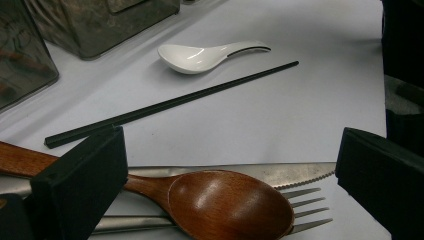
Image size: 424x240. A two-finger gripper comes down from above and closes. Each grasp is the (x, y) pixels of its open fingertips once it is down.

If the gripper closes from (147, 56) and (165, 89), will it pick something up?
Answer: No

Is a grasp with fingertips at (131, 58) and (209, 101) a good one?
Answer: No

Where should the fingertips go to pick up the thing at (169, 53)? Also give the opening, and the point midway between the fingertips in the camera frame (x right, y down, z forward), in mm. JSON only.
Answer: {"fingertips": [[201, 45], [217, 90]], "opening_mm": 72, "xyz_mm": [-3, -54, 213]}

